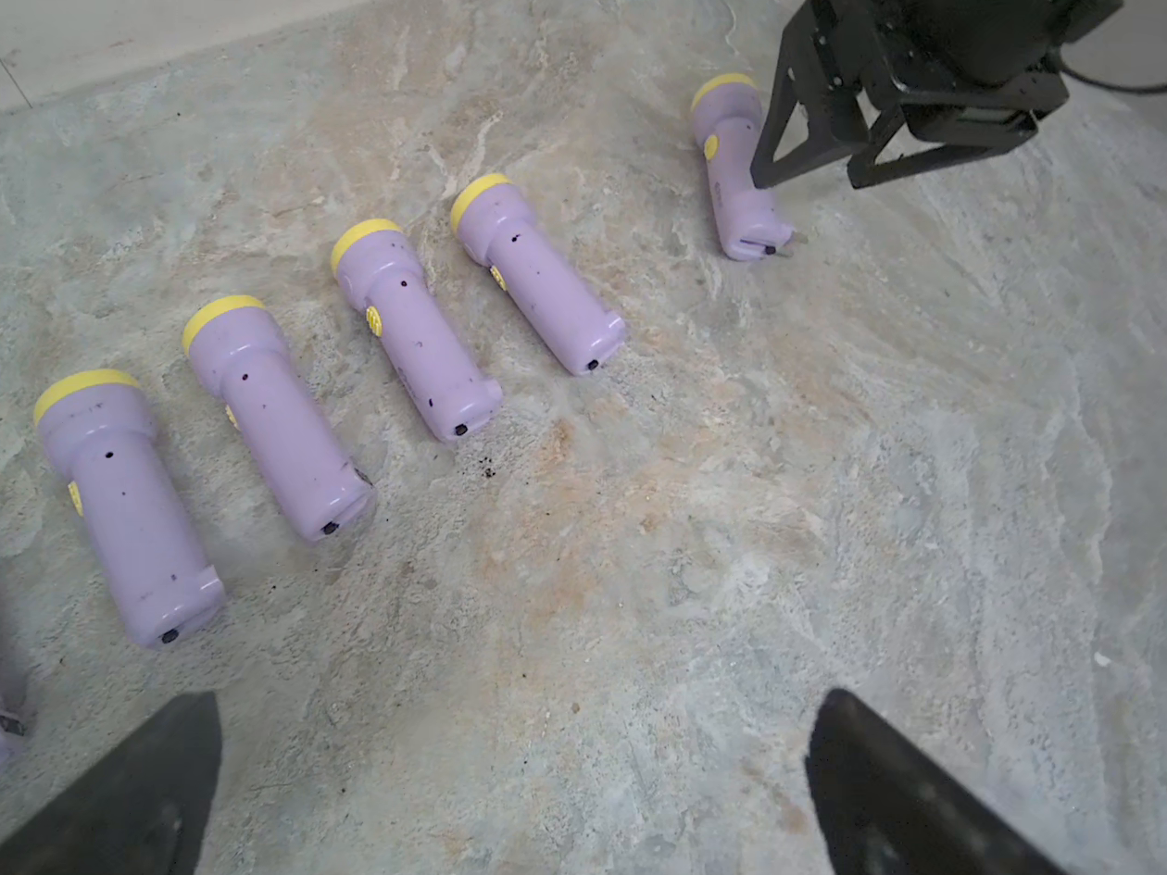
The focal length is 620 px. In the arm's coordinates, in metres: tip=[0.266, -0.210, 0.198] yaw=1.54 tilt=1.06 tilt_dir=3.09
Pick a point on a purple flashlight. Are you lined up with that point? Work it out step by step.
Purple flashlight: at (92, 415)
Where the gripper would land if it went straight down: (496, 770)
Offset right in the image ~ -0.183 m
Offset up in the image ~ 0.124 m
Image right, in the arm's axes = (cos(yaw), sin(yaw)) = (cos(1.54), sin(1.54)) = (0.031, 1.000)
Image up, in the arm's axes = (-sin(yaw), cos(yaw)) = (-1.000, 0.031)
Move = offset right * image right + offset up * image up = -0.183 * (0.031, 1.000) + 0.124 * (-1.000, 0.031) = (-0.130, -0.179) m
Goal = tip + move = (0.266, -0.210) + (-0.130, -0.179) = (0.136, -0.389) m
Distance to move = sqrt((-0.130)**2 + (-0.179)**2) = 0.221 m
Lined up (within 0.02 m)? 0.221 >= 0.02, so no
